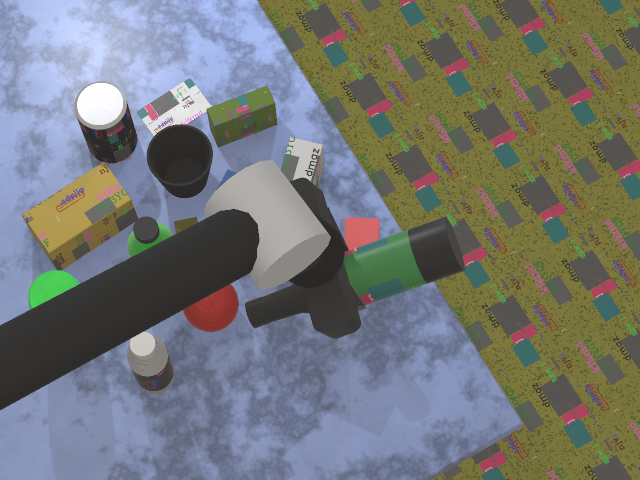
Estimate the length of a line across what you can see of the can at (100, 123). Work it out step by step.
Actual size ≈ 6.4 cm
Edge pixels: (81, 129), (130, 115)
Size in the image = √((130 − 81)² + (129 − 115)²) = 51 px
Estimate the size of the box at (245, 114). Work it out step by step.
Actual size ≈ 8.9 cm
Edge pixels: (210, 128), (274, 104)
Size in the image = √((274 − 210)² + (128 − 104)²) = 68 px
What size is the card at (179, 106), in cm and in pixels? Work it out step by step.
Actual size ≈ 8.4 cm
Edge pixels: (147, 127), (200, 93)
Size in the image = √((200 − 147)² + (127 − 93)²) = 63 px
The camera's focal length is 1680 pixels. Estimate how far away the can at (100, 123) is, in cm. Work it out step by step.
Distance from the camera = focal length × actual size / size in the image = 1680 × 6.4 / 51 = 210.8 cm
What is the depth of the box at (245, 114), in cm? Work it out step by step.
Distance from the camera = focal length × actual size / size in the image = 1680 × 8.9 / 68 = 219.9 cm
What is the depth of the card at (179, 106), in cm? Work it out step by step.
Distance from the camera = focal length × actual size / size in the image = 1680 × 8.4 / 63 = 224.0 cm
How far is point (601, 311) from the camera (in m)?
3.12
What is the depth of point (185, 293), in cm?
141.6
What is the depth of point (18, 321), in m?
1.35
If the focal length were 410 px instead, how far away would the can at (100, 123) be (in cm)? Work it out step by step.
Distance from the camera = focal length × actual size / size in the image = 410 × 6.4 / 51 = 51.5 cm
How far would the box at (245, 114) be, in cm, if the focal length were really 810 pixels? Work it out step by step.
Distance from the camera = focal length × actual size / size in the image = 810 × 8.9 / 68 = 106.0 cm
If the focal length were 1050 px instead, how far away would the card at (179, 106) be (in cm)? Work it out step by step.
Distance from the camera = focal length × actual size / size in the image = 1050 × 8.4 / 63 = 140.0 cm
